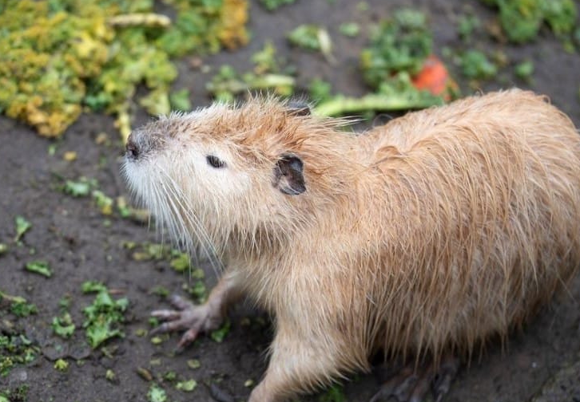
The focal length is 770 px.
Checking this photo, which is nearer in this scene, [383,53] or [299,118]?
[299,118]

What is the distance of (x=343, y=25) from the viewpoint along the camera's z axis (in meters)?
5.68

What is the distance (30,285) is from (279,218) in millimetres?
1481

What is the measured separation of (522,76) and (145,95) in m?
2.69

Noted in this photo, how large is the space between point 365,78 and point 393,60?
250 mm

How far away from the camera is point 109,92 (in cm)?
489

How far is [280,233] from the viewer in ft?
11.1

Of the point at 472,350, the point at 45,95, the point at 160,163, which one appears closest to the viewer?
the point at 160,163

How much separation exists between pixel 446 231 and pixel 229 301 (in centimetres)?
124

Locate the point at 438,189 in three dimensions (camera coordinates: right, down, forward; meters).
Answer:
(0.66, -0.05, 3.42)

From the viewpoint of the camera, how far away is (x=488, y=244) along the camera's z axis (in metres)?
3.47

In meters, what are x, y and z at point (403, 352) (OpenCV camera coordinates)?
(0.57, 0.76, 3.82)

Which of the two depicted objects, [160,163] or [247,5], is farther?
[247,5]

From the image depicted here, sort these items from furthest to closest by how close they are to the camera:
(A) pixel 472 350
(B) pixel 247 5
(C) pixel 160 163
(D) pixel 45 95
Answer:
(B) pixel 247 5 > (D) pixel 45 95 > (A) pixel 472 350 > (C) pixel 160 163

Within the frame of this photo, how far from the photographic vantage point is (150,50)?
516 centimetres

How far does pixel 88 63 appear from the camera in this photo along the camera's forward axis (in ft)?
16.0

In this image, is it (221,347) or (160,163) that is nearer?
(160,163)

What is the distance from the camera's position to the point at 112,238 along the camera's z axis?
4.35 m

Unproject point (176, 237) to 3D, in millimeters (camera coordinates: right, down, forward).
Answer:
(-515, 166, 3524)

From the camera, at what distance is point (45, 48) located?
4.85 meters

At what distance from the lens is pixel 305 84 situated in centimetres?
526

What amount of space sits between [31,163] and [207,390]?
1734 millimetres

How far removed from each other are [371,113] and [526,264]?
1798 millimetres
